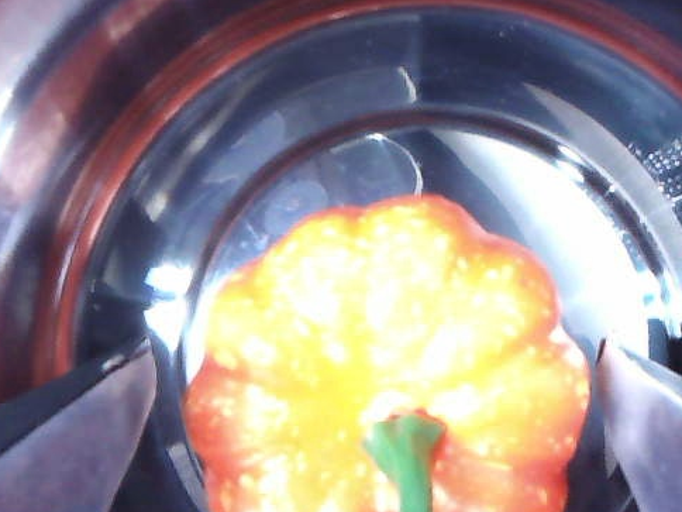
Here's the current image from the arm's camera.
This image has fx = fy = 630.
- viewer distance to point (88, 239): 141 mm
- viewer distance to the orange pumpkin seen at (379, 291): 107 mm
- viewer distance to point (344, 471): 105 mm
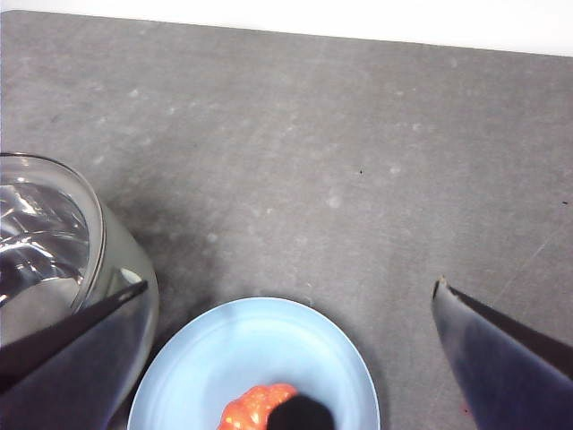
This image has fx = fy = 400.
- viewer distance to the plate seen at (251, 349): 372 mm
- viewer distance to the pumpkin seen at (251, 408): 292 mm
- viewer distance to point (254, 364): 365 mm
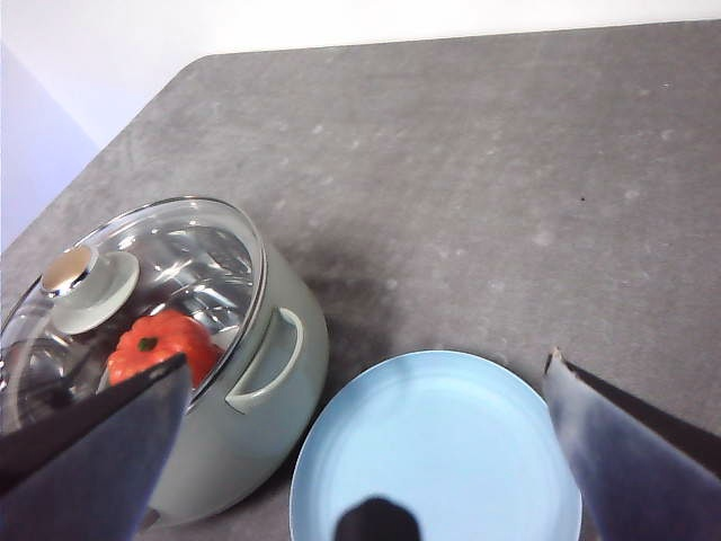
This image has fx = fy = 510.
- viewer distance to the plate seen at (434, 451): 380 mm
- viewer distance to point (227, 425): 333 mm
- viewer distance to point (668, 371): 359 mm
